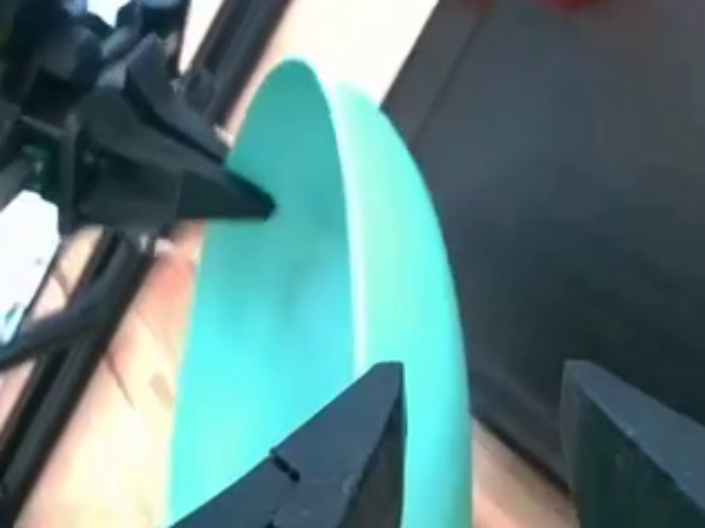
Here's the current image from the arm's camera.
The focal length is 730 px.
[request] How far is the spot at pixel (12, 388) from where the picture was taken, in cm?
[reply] The depth is 74.5 cm.
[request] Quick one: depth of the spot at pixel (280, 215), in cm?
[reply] 29.0 cm.
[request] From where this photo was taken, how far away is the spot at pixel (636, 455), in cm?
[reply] About 7.4 cm from the camera.
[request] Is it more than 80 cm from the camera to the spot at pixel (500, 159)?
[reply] Nope
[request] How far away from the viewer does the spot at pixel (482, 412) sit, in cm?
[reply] Its depth is about 35.8 cm.
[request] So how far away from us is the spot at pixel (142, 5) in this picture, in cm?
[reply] Close to 31.2 cm.
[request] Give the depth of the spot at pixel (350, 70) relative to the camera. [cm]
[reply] That's 54.5 cm.
